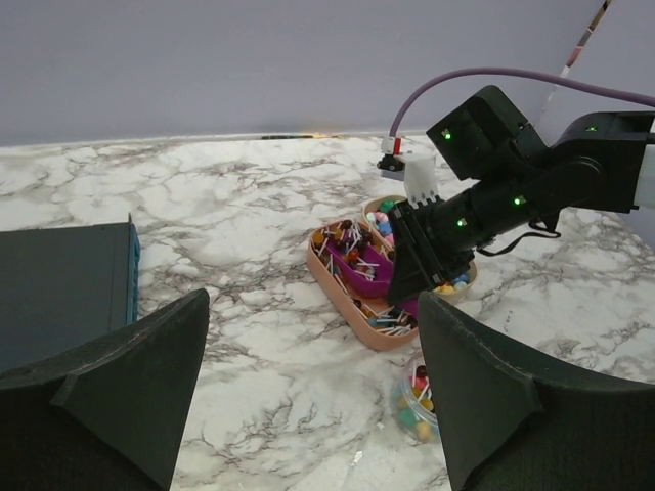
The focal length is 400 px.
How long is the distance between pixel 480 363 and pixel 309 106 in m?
0.731

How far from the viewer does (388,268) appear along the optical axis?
53.5cm

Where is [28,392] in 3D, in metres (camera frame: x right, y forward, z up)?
(-0.046, 0.061, -0.022)

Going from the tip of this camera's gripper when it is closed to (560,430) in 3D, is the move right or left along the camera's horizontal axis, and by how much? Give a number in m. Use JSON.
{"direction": "right", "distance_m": 0.040}

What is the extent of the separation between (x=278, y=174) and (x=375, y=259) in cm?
24.5

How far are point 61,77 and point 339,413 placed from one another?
609 mm

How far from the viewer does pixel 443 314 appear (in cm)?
11.9

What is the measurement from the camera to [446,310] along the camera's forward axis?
0.393 ft

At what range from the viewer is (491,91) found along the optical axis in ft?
1.129

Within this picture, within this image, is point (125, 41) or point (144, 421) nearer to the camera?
point (144, 421)

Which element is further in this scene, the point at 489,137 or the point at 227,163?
the point at 227,163

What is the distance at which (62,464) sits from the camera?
0.069 meters

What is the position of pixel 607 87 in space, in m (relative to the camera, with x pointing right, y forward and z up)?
(0.557, 0.798, 0.328)

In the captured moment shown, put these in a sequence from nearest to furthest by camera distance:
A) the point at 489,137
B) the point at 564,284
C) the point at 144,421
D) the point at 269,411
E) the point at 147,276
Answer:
the point at 144,421 → the point at 489,137 → the point at 269,411 → the point at 147,276 → the point at 564,284

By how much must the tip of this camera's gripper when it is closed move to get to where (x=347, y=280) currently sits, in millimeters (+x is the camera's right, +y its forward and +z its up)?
(28, 370, -20)

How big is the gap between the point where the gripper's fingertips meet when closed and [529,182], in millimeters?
254

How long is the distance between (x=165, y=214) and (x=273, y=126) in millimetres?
288

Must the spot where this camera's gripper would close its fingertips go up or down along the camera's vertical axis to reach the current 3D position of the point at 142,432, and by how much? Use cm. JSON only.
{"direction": "down", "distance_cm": 2.5}

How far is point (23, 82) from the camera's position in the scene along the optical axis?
0.570 metres

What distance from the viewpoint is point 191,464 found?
1.244ft

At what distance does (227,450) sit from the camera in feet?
1.290

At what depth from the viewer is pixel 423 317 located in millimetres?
141

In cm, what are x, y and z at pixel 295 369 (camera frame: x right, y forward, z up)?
(-4.1, 46.1, -13.7)

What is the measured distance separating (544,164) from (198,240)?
0.433 metres

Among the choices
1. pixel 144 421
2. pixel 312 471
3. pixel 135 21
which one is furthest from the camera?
pixel 135 21

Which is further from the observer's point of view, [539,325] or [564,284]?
[564,284]

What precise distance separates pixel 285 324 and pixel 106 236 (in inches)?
9.43
